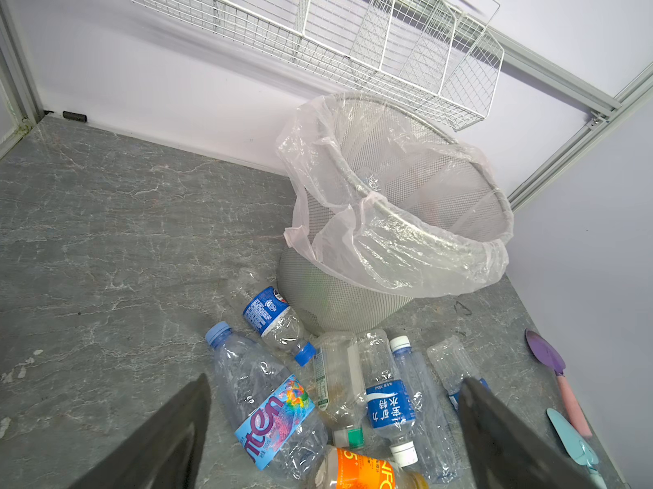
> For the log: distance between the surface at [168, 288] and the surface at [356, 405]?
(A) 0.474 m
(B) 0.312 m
B
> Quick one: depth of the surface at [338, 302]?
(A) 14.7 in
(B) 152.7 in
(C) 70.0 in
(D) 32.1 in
A
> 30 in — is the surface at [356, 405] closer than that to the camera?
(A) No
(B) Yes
B
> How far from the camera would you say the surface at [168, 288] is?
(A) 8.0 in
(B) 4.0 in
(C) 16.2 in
C
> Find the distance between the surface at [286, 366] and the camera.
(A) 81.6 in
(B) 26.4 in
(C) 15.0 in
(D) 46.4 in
C
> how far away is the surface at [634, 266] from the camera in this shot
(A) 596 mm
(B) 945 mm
A
